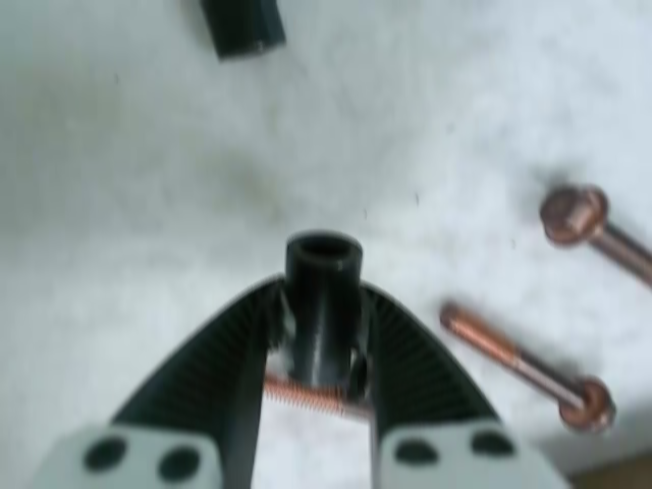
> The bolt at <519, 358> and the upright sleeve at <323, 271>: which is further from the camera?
bolt
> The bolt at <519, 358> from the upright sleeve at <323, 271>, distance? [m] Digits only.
0.083
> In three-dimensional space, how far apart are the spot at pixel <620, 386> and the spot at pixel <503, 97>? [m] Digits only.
0.117
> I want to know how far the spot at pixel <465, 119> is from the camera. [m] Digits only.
0.138
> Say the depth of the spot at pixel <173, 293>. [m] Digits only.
0.141
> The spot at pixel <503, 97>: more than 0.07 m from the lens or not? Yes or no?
yes
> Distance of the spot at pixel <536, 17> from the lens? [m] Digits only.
0.131
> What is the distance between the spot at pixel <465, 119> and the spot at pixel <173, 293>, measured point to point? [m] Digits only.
0.103
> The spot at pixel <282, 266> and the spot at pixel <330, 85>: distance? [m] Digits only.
0.056
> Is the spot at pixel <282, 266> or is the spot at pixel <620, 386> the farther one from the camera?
spot at pixel <620, 386>
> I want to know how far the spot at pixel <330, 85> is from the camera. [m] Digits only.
0.130
